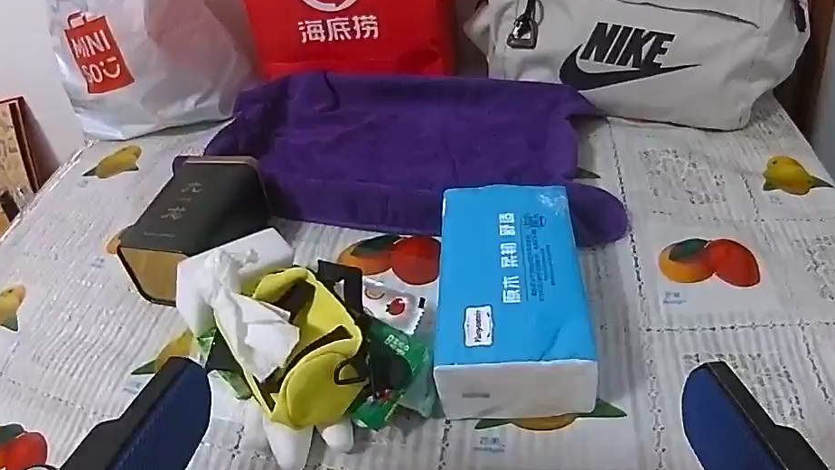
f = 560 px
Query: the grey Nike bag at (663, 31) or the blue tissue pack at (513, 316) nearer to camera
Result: Closer: the blue tissue pack
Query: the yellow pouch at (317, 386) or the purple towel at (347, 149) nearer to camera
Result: Closer: the yellow pouch
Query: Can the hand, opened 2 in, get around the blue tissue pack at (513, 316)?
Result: Nope.
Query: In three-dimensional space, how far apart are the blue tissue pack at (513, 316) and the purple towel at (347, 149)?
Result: Roughly 31.1 cm in a straight line.
